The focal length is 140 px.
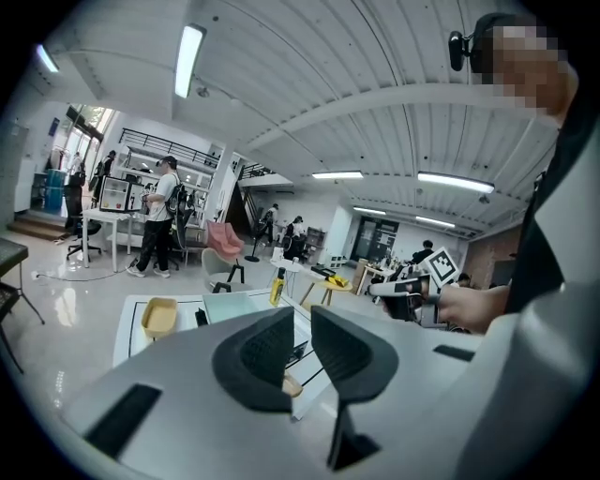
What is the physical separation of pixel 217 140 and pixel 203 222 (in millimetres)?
1915

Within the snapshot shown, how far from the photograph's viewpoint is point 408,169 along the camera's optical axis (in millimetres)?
2186

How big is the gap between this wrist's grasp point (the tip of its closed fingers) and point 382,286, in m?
0.200

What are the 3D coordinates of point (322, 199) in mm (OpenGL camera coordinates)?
(743, 1409, -4726)

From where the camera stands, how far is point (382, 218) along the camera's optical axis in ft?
14.827

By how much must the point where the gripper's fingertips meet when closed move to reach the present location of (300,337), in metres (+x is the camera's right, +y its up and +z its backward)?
(-0.008, -0.348, -0.409)

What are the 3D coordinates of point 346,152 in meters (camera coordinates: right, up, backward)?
(0.918, 1.757, -2.492)

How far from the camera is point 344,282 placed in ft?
4.775

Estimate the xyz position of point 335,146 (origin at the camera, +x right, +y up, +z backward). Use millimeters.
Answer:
(676, 1822, -2425)

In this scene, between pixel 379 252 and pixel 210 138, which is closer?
pixel 210 138

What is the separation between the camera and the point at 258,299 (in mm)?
691

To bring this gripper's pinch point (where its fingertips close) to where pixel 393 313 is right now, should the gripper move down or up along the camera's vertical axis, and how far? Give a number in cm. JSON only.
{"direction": "down", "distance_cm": 11.3}

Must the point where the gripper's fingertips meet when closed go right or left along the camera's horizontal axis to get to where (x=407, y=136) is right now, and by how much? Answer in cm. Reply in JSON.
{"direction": "right", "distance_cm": 152.0}

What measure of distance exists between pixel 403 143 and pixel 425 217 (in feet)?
9.495

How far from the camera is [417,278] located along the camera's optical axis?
218 mm

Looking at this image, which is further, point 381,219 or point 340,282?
point 381,219

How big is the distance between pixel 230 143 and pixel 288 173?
1940 millimetres

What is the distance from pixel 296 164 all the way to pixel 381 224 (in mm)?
3405

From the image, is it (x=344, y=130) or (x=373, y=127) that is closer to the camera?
(x=373, y=127)

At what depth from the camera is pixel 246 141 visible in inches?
116.21

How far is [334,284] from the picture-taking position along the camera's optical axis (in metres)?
1.450

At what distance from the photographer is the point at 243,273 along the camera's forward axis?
1.461 m

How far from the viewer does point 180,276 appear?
1733 millimetres

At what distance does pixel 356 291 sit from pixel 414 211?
3.230 m

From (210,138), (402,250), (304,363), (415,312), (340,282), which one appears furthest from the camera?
(402,250)

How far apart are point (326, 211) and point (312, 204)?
57.5 cm

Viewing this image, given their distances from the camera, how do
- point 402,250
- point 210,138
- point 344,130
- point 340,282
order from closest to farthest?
point 340,282 → point 344,130 → point 210,138 → point 402,250
